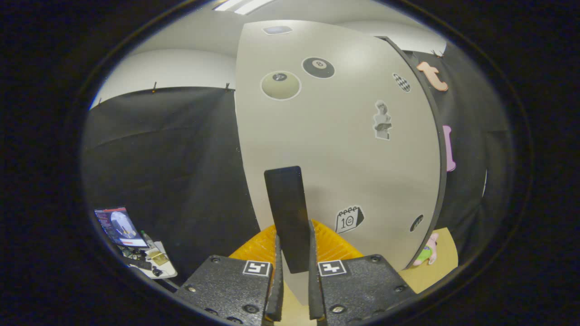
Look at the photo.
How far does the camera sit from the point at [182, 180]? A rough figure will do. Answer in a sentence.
The range from the camera to the point at [182, 180] is 76 cm.
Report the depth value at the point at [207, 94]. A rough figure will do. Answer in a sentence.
The distance from the camera to the point at [207, 94] is 88 cm.
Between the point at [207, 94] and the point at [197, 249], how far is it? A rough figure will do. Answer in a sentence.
The distance of the point at [197, 249] from the point at [207, 94] is about 137 cm.
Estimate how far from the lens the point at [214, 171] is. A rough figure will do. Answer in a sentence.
The z-distance from the camera to the point at [214, 171] is 91 cm.
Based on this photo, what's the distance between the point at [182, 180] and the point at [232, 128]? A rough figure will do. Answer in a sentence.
The point at [232, 128] lies at a distance from the point at [182, 180] of about 59 cm.
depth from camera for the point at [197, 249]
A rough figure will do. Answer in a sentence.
In camera coordinates, the point at [197, 249] has a depth of 70 cm.
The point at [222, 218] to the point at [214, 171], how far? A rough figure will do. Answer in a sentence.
Between the point at [222, 218] and the point at [214, 171], the distance is 40 cm.
